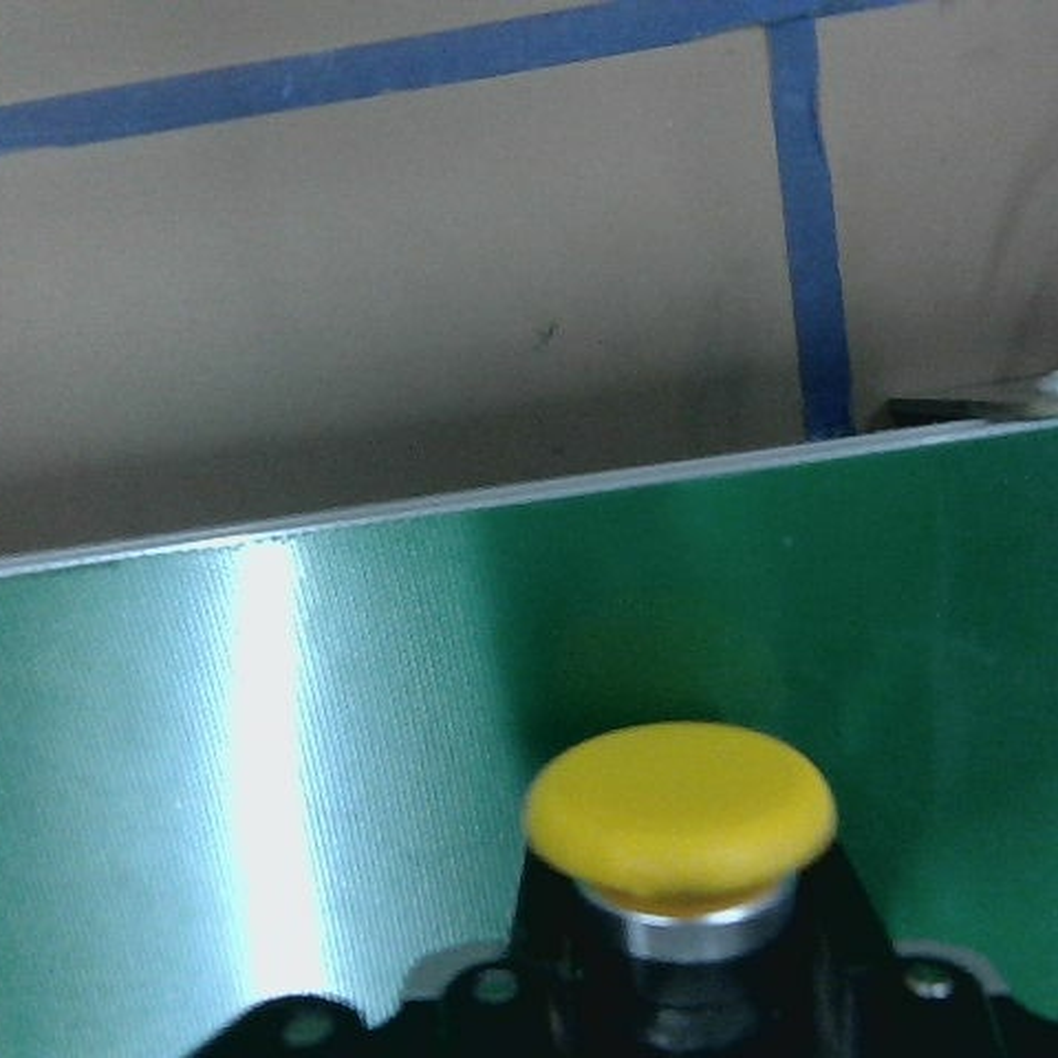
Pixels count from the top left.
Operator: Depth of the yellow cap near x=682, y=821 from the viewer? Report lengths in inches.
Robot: around 5.4 inches
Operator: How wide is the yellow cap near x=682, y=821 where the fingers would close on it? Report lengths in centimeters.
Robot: around 2.7 centimeters
